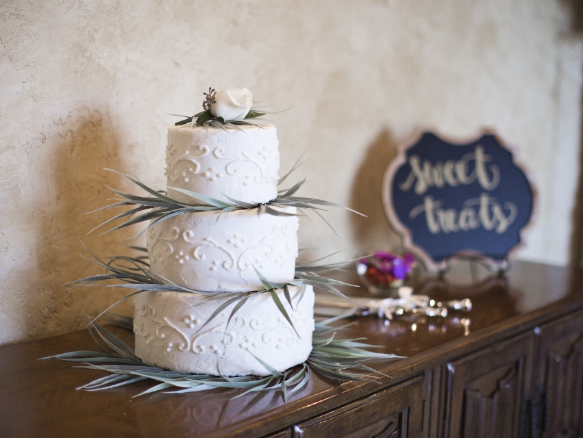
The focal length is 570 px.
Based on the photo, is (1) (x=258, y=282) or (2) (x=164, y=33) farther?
(2) (x=164, y=33)

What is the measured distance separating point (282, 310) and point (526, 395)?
3.29ft

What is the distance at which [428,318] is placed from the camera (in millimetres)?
1533

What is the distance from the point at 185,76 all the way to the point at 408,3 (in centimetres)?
95

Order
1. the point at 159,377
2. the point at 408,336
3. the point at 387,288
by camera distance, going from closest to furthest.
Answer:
the point at 159,377, the point at 408,336, the point at 387,288

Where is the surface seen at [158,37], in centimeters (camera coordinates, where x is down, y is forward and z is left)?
(-46, 146, 34)

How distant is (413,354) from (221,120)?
651 millimetres

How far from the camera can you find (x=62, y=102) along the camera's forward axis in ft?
4.38

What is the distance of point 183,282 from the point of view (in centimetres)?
111

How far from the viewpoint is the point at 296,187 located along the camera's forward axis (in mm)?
1189

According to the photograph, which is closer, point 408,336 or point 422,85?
point 408,336

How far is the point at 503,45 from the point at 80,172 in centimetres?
183

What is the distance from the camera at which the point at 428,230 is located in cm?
197

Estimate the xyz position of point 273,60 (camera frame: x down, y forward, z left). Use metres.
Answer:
(-0.48, 1.71, 0.06)

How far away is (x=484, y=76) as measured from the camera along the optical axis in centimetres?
235

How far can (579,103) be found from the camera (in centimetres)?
277

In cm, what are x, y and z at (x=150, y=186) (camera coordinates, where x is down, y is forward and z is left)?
(-9, 151, 37)

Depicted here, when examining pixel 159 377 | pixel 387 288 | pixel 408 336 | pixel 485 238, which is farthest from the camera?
pixel 485 238

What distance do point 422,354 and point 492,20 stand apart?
162 centimetres

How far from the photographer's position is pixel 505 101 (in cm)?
246

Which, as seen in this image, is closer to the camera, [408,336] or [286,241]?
[286,241]

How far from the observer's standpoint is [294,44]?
1757 millimetres

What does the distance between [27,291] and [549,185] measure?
7.65ft
